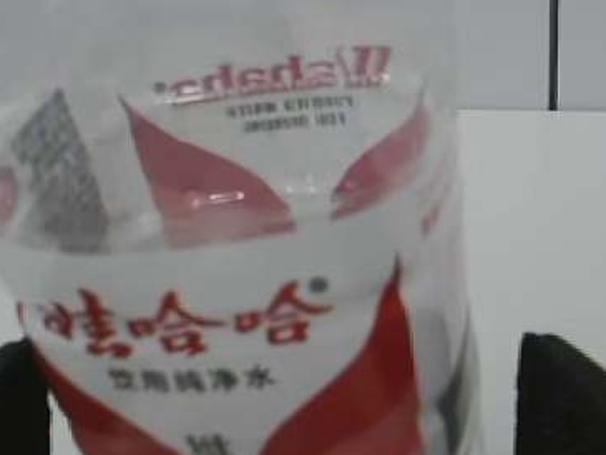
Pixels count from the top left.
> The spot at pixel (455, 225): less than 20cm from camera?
No.
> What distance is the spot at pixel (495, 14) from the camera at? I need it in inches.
It's 14.4in away.
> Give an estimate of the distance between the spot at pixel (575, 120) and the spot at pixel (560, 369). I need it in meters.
~0.296m
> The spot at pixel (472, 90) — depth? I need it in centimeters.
Depth: 39.4cm.
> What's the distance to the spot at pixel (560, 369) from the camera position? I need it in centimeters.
It's 10.6cm away.
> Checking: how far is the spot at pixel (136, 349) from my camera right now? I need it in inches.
3.8in or so.
